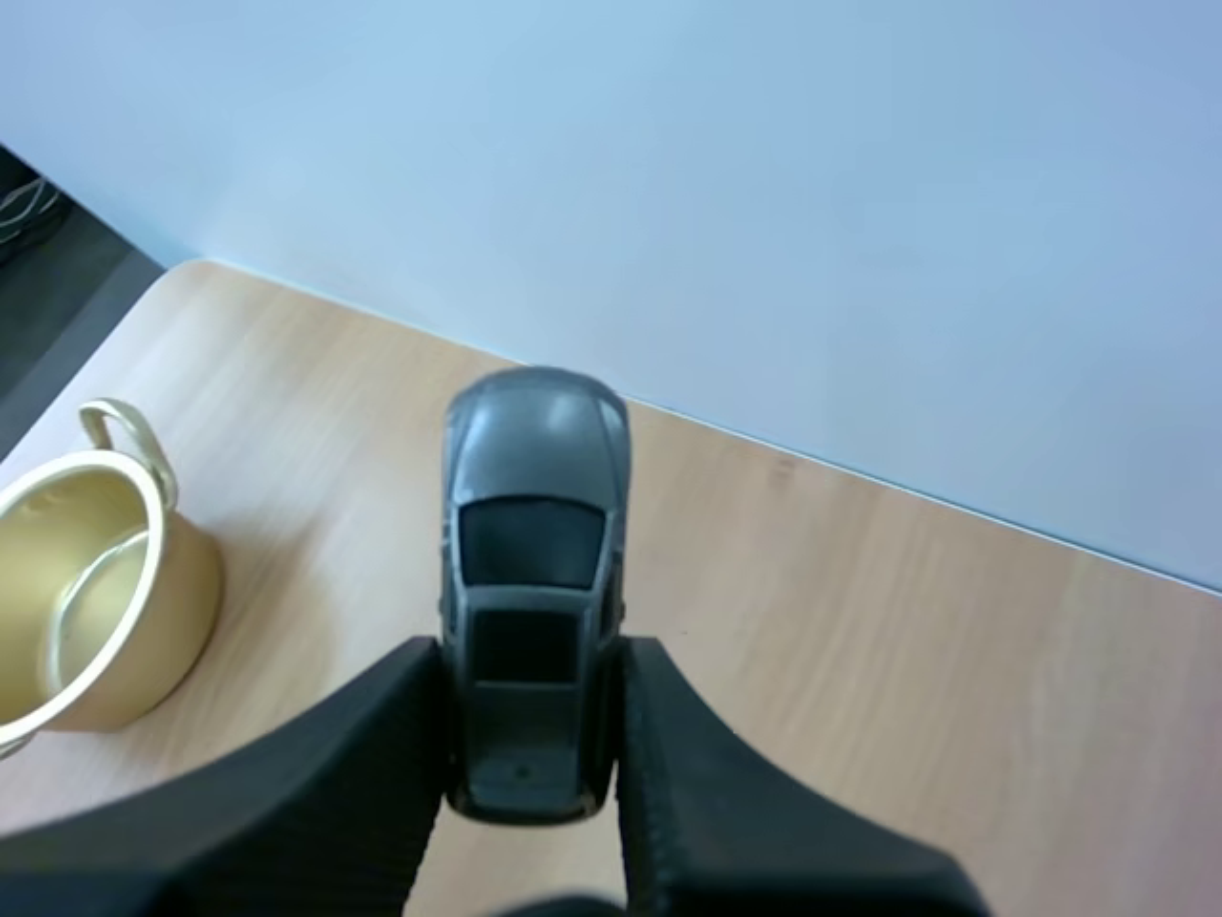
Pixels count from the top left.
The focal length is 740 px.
Determine whether the grey toy car is narrower than 1 centimeter.
No.

How far away does the grey toy car sit from the point where this was shot? Tell me briefly.
The camera is 9.8 centimeters from the grey toy car.

What depth does the camera see the pot at? Tell me briefly.
Its depth is about 45.5 centimeters.

Measure the grey toy car for me, longest side. Tell me briefly.
Somewhere around 6.6 centimeters.

